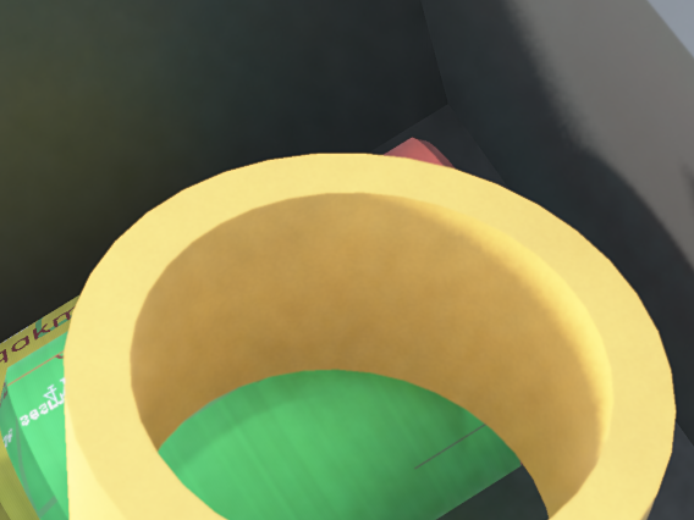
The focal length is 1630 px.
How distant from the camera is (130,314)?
25.7 cm

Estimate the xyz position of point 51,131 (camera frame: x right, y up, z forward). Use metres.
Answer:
(-0.074, 0.032, 0.411)

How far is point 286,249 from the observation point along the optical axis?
11.33 inches

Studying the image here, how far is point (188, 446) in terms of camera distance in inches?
12.63

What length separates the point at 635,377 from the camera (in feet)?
0.85

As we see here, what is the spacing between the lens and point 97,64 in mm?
398

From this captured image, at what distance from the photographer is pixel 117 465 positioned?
0.777ft

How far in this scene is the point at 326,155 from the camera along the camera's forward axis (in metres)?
0.29

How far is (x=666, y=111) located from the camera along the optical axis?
0.29 m

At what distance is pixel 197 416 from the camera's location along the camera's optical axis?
32.2cm
